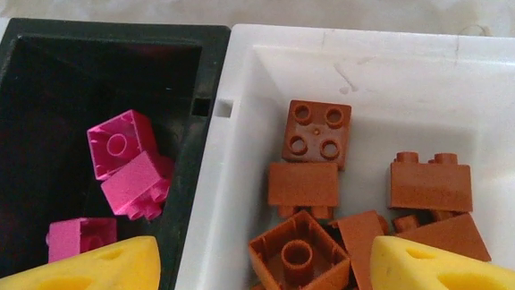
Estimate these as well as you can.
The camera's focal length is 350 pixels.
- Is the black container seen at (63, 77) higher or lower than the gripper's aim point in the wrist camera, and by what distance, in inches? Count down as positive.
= -0.4
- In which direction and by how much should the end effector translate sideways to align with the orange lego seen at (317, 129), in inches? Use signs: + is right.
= 1.1
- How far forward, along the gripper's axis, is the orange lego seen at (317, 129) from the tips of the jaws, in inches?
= 3.4
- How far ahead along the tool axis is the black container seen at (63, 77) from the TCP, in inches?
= 4.6
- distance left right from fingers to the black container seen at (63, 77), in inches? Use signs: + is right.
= -4.4
